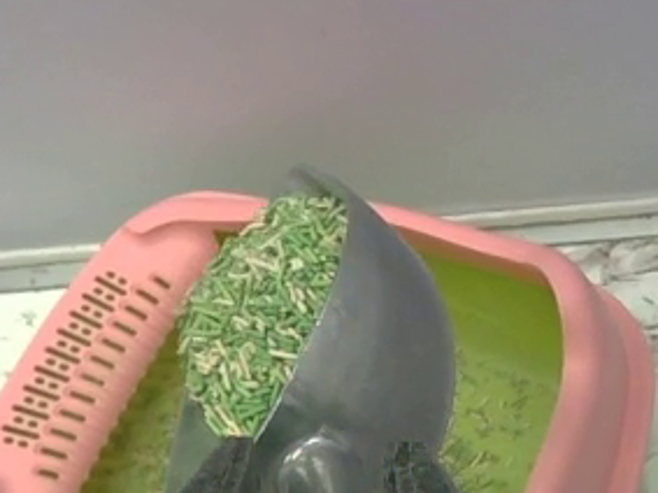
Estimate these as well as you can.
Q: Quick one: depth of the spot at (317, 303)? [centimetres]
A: 17.8 centimetres
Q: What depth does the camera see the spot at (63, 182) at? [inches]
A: 26.4 inches
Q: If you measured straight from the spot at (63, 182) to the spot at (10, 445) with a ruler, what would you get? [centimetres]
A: 21.8 centimetres
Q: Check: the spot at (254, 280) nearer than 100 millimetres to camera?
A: No
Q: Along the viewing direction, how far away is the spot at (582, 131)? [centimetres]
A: 57.1 centimetres
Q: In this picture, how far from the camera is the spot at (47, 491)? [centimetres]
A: 50.5 centimetres
